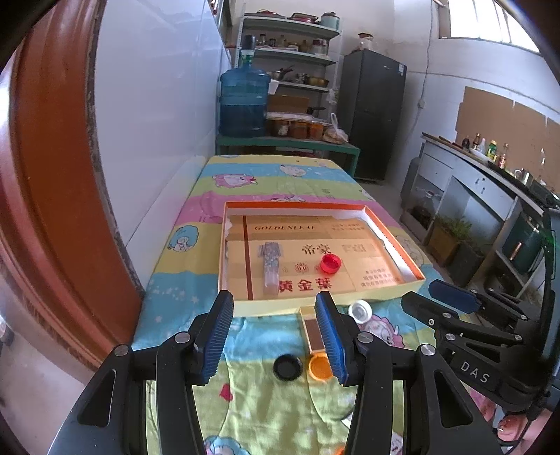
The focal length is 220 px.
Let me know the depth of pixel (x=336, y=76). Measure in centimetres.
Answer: 171.5 cm
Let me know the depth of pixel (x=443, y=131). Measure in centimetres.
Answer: 140.6 cm
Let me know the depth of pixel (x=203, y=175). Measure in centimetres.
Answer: 59.9 cm
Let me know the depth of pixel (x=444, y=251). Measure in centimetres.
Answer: 111.2 cm
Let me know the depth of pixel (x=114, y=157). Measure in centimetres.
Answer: 16.7 cm
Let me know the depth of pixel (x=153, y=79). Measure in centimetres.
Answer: 21.0 cm
